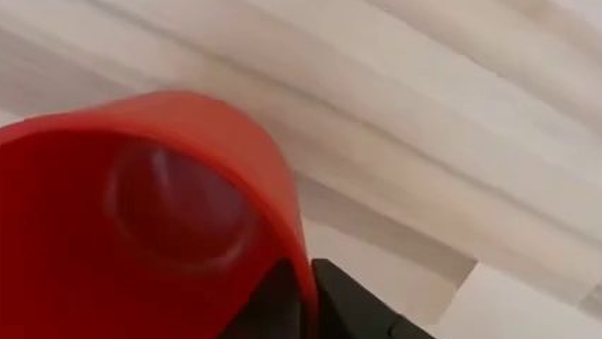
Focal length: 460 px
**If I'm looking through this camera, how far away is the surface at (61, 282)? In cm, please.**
The depth is 12.1 cm.

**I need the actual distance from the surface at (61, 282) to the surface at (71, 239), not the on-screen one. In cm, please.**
About 1.4 cm, straight-line.

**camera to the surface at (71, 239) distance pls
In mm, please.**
131 mm from the camera.

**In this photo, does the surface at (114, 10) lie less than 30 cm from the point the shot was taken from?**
Yes

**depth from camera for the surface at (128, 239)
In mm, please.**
That's 153 mm.

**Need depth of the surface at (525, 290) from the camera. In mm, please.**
Somewhere near 189 mm.

